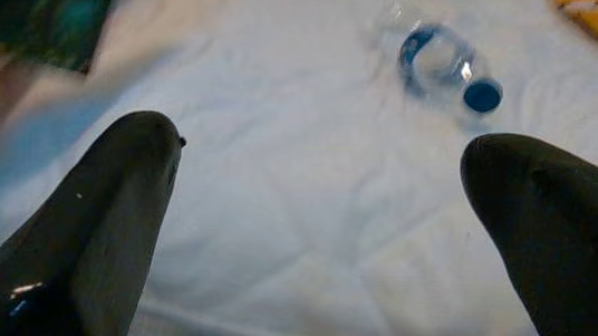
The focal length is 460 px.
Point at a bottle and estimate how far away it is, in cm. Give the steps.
Pixel: (443, 70)
Endpoints: (437, 102), (466, 43)
Apparent size = √((466 - 437)² + (102 - 43)²) = 66 px
Real size ≈ 6.3 cm
Distance = focal length · real size / apparent size = 460 · 6.3 / 66 = 43.9 cm
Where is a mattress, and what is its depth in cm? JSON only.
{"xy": [325, 240], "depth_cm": 33.0}
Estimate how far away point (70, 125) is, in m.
0.39
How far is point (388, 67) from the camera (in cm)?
47.7
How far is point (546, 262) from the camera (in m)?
0.08
